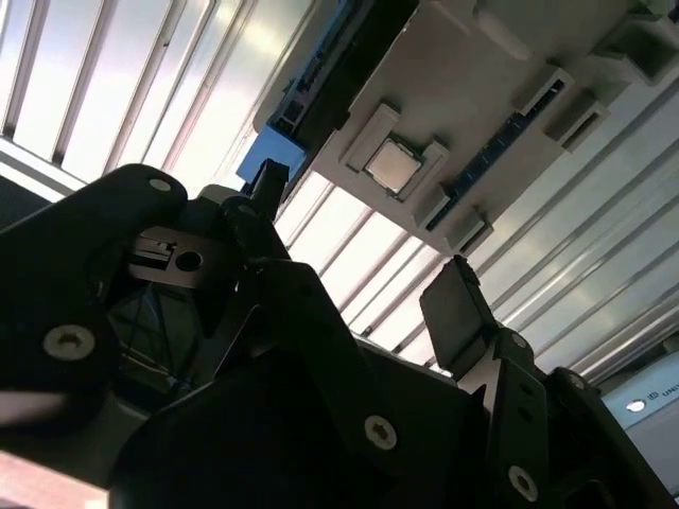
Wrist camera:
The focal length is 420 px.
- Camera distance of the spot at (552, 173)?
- The distance from the camera to the spot at (552, 173) is 33.6 centimeters.
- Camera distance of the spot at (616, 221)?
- The distance from the camera to the spot at (616, 221) is 35.6 centimeters.
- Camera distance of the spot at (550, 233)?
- The distance from the camera to the spot at (550, 233) is 36.5 centimeters.
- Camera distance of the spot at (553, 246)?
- The distance from the camera to the spot at (553, 246) is 37.1 centimeters.
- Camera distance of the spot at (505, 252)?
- The distance from the camera to the spot at (505, 252) is 37.7 centimeters.
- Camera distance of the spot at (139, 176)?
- The distance from the camera to the spot at (139, 176) is 10.0 centimeters.
